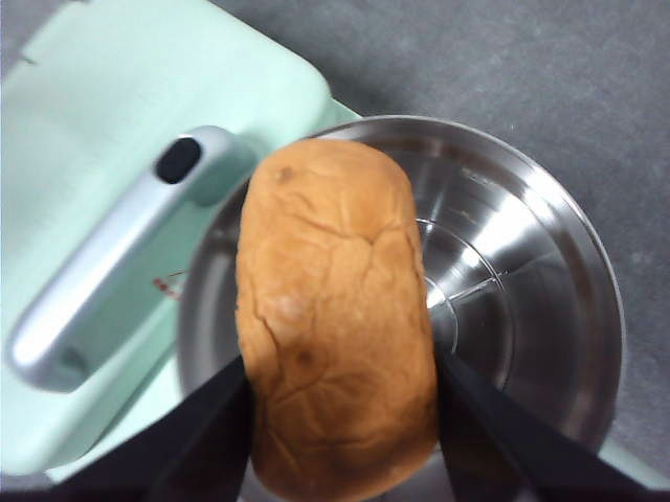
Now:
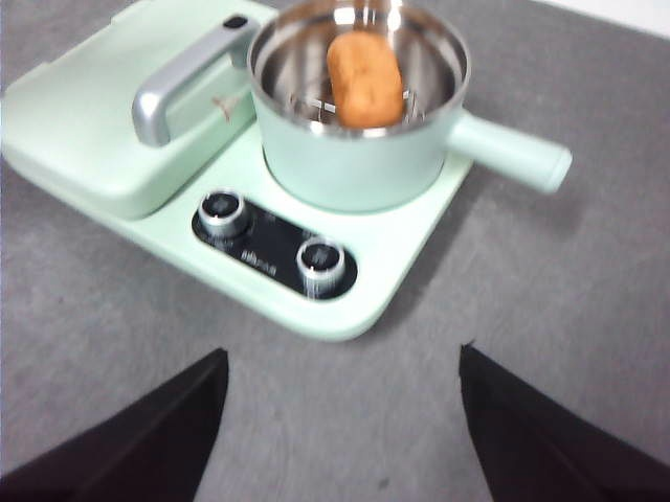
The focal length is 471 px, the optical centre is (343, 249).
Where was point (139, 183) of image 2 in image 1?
[47, 450]
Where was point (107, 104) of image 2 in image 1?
[0, 280]
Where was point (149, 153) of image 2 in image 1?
[56, 399]
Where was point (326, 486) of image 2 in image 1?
out of view
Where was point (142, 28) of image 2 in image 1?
[55, 97]
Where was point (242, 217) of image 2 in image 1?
out of view
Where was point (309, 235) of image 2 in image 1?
out of view
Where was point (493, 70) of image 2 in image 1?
[654, 101]
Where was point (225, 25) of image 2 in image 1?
[156, 171]
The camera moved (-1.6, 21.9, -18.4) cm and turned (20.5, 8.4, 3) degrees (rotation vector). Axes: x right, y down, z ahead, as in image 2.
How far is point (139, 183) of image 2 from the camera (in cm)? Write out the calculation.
Same point in image 1: (47, 450)
Lens distortion: small
Corrected for the turn = (47, 450) rotated by (-20.5, -8.4, -3) degrees = (-154, 778)
Disparity in y = 778 - 183 = 595 px
Pixels from centre = 778 - 249 = 529 px
Depth = (focal length * move down - pixels from centre * move ahead) / disparity = (471 * 21.9 - 529 * (-18.4)) / 595 = (10314.9 - (-9733.6)) / 595 = 20048.5 / 595 = 33.7 cm
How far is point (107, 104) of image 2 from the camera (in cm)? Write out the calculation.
Same point in image 1: (0, 280)
Lens distortion: small
Corrected for the turn = (0, 280) rotated by (-20.5, -8.4, -3) degrees = (-161, 506)
Disparity in y = 506 - 104 = 402 px
Pixels from centre = 506 - 249 = 257 px
Depth = (focal length * move down - pixels from centre * move ahead) / disparity = (471 * 21.9 - 257 * (-18.4)) / 402 = (10314.9 - (-4728.8)) / 402 = 15043.7 / 402 = 37.4 cm
